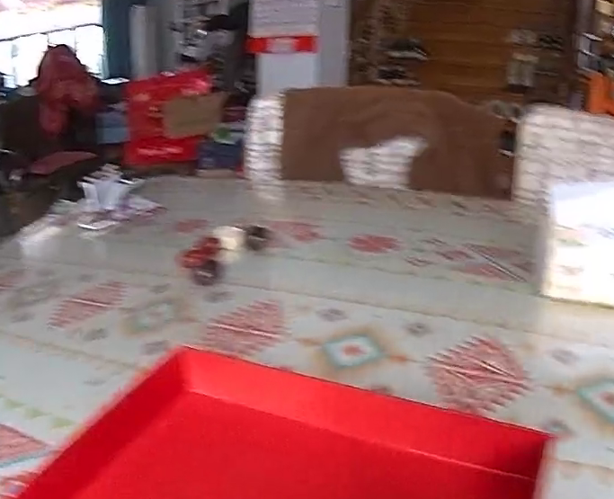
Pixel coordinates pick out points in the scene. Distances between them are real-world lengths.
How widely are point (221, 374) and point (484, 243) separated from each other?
360 millimetres

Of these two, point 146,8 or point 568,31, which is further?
point 146,8

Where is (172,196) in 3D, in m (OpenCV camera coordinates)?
(-0.209, -0.088, 0.840)

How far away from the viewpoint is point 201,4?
21.243 feet

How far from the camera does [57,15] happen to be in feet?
18.454

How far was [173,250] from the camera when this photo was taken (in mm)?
621

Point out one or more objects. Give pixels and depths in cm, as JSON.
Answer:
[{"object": "red tray", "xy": [348, 498], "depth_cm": 25.6}]

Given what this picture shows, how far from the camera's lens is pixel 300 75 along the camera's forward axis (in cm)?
267.0

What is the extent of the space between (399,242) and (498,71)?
3.387 m

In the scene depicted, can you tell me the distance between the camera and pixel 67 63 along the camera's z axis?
3.266 m

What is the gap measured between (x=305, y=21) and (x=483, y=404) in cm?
256.6

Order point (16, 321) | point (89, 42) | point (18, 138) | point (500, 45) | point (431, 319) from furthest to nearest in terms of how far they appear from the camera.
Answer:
point (89, 42)
point (500, 45)
point (18, 138)
point (16, 321)
point (431, 319)

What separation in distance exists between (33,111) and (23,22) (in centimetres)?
295.6

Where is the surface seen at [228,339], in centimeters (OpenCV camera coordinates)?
(-6.1, 6.7, 42.3)

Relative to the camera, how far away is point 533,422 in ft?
0.988

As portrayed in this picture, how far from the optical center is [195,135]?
2812mm

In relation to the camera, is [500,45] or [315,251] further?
[500,45]

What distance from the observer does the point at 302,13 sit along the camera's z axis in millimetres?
2566
